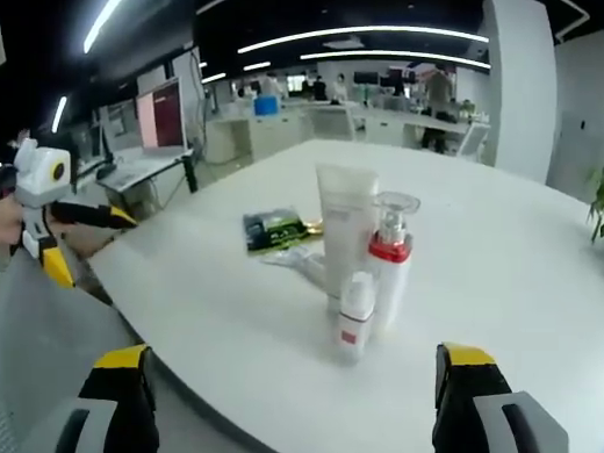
point (421, 333) distance to camera ... 257 millimetres
farther from camera (point (257, 127) vs point (249, 430)) ... point (257, 127)
point (364, 79) vs point (340, 121) nearer ... point (340, 121)
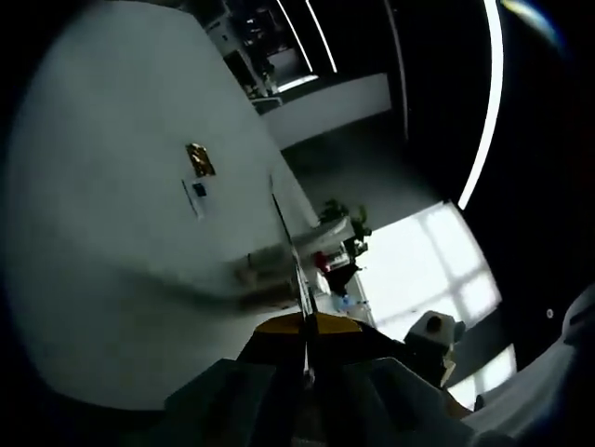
point (258, 230) distance to camera ... 446 millimetres
farther from camera (point (404, 302) vs point (273, 143)) ... point (404, 302)
point (292, 103) vs point (152, 103) nearer ... point (152, 103)
